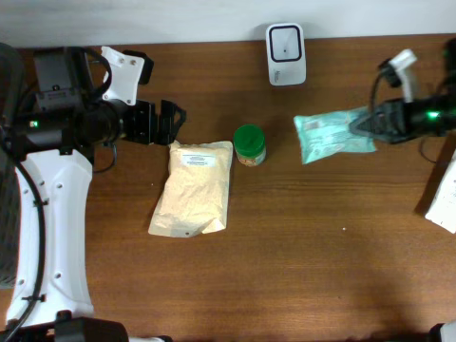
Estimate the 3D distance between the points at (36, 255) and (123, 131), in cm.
24.2
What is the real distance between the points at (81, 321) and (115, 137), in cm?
29.1
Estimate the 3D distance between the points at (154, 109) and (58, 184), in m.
0.219
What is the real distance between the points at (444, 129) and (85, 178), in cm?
48.3
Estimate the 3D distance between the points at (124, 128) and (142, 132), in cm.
3.0
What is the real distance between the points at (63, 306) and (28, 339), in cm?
8.1
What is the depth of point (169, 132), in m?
0.649
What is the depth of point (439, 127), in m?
0.629
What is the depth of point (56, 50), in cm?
51.4
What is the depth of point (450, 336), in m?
0.655
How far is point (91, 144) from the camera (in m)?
0.514
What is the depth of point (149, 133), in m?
0.637
